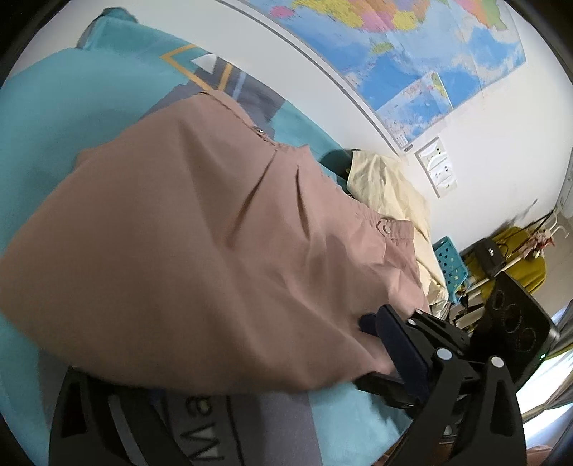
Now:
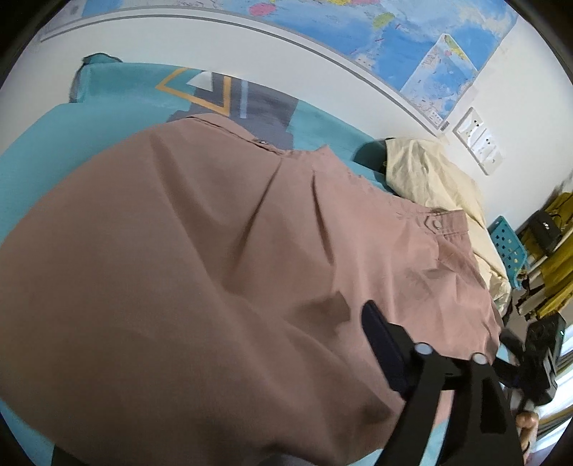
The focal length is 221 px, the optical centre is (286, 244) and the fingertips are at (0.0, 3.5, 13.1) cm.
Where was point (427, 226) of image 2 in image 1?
[378, 228]
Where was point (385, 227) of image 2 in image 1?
[346, 222]
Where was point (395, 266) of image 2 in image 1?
[351, 255]
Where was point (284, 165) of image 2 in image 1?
[277, 155]
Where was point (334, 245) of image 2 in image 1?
[310, 227]
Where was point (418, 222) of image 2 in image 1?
[371, 224]
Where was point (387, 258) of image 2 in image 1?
[346, 247]
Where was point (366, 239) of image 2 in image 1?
[332, 229]
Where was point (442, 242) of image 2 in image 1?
[390, 244]
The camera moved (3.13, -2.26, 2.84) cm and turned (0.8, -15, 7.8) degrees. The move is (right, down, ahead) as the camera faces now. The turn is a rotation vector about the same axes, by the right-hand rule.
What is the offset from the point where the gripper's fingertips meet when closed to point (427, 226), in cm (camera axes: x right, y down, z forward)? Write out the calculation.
Same point in image 1: (378, 228)
Lens distortion: too large to triangulate
Depth ≈ 25.5 cm
Right of the camera ≈ 19.2 cm
Down from the camera ≈ -2.6 cm
Offset = (right, down, depth) - fingertips = (19.2, -2.6, 25.5) - (0.0, 3.5, 13.1) = (19.2, -6.1, 12.4) cm
If I closed now, would that point be between the fingertips? no
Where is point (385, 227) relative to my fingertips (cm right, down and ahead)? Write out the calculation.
Same point in image 1: (346, 222)
Lens distortion: too large to triangulate
Depth ≈ 19.4 cm
Right of the camera ≈ 9.4 cm
Down from the camera ≈ -1.7 cm
Offset = (right, down, depth) - fingertips = (9.4, -1.7, 19.4) - (0.0, 3.5, 13.1) = (9.4, -5.2, 6.3) cm
If I closed now, would that point be between the fingertips? no
